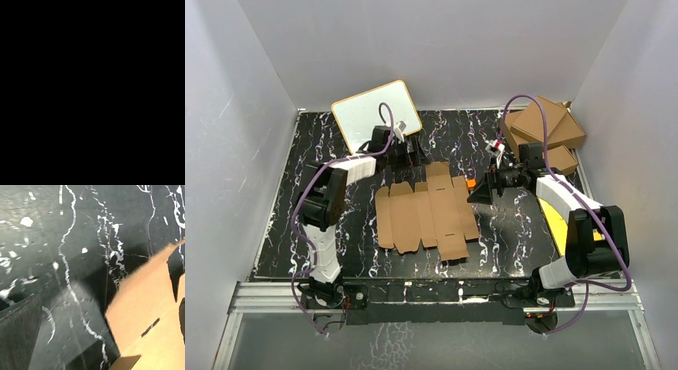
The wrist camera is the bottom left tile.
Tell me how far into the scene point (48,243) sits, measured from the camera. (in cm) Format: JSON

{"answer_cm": 16.7}

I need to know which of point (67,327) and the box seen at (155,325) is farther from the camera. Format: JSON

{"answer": "box seen at (155,325)"}

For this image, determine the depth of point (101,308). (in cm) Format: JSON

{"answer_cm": 20.1}

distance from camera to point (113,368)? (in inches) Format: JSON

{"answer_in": 8.3}

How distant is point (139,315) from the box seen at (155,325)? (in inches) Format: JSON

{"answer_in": 1.1}

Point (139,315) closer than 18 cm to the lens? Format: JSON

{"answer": false}

